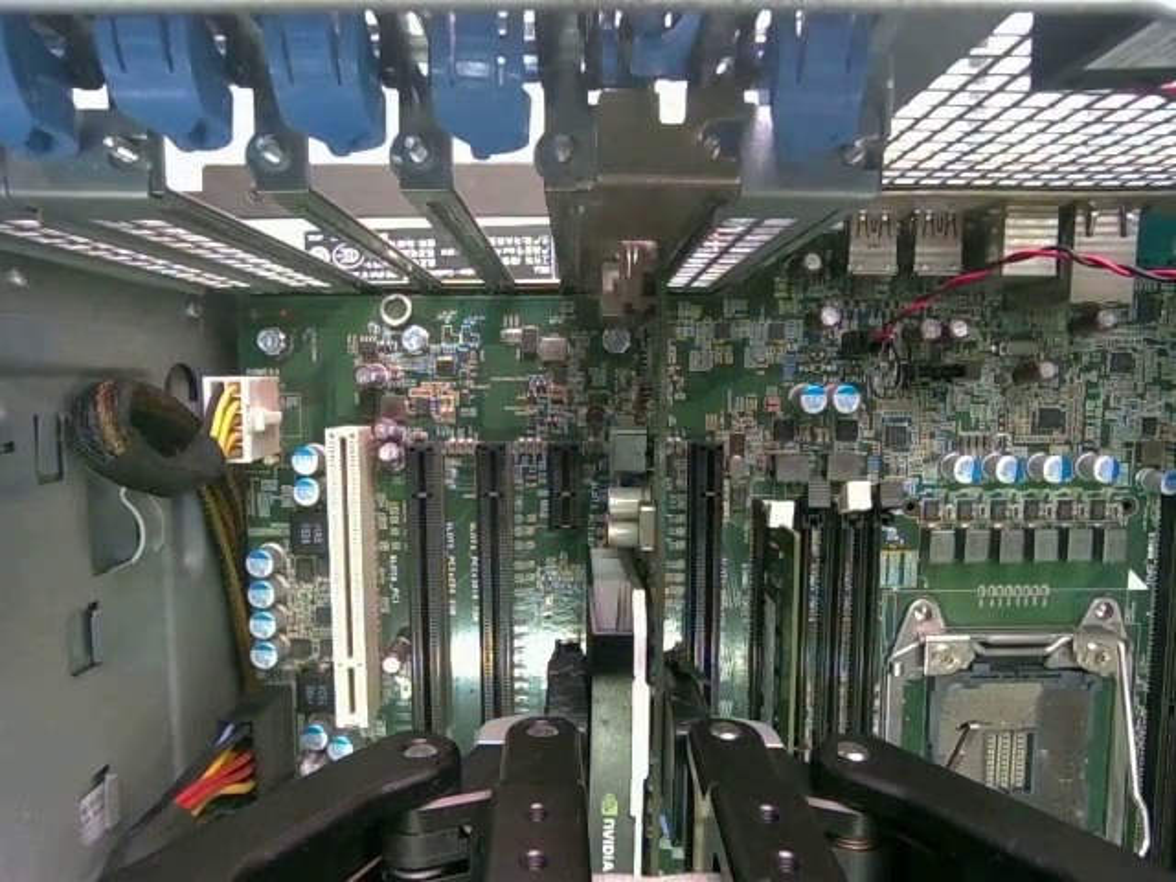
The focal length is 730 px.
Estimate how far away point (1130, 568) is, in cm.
21.8
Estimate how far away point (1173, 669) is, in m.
0.220
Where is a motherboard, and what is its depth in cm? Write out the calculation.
Pixel: (892, 528)
Endpoints: (249, 471), (1159, 552)
Span in the image = √((1159 − 249)² + (552 − 471)²) = 914 px
Real span ≈ 27.5 cm
Depth = focal length × real span / span in the image = 730 × 27.5 / 914 = 22.0 cm
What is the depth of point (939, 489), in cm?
21.5
